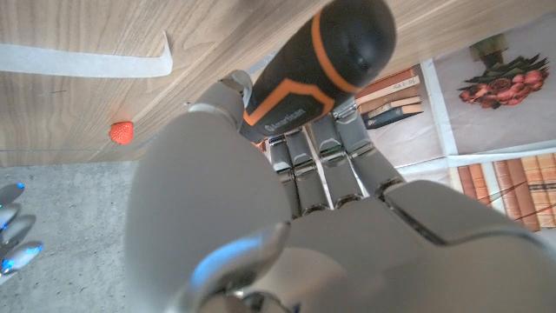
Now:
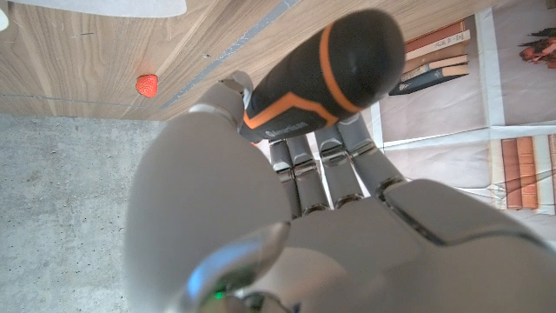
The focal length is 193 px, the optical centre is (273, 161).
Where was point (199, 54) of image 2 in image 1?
[179, 102]
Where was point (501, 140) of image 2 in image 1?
[457, 167]
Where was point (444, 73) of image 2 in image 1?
[403, 111]
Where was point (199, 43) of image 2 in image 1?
[180, 93]
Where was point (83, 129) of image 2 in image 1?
[40, 178]
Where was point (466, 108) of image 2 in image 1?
[426, 140]
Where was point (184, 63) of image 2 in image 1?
[163, 110]
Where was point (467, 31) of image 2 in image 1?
[417, 77]
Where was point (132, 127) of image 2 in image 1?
[99, 170]
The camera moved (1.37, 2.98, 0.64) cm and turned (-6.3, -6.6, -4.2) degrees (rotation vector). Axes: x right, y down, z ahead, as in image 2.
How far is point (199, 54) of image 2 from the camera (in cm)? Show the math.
In image 1: (179, 102)
Lens distortion: small, but non-square pixels can throw off triangulation
Depth ≈ 36.3 cm
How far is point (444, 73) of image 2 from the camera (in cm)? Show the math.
In image 1: (403, 111)
Lens distortion: small, but non-square pixels can throw off triangulation
Depth ≈ 34.4 cm
